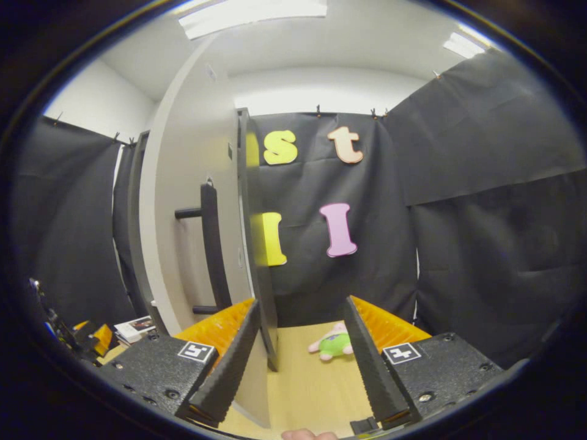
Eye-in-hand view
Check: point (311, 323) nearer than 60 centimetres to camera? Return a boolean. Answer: False
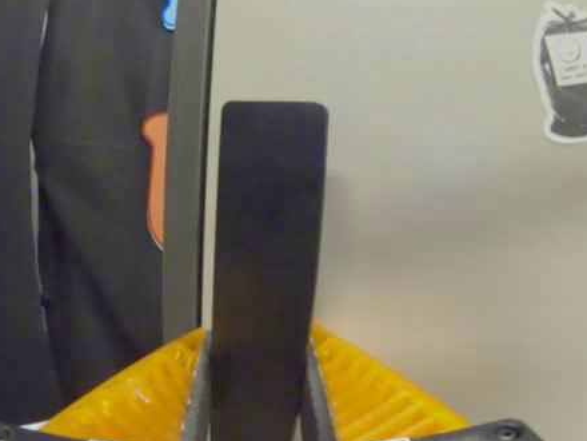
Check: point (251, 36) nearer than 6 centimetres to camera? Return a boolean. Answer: False
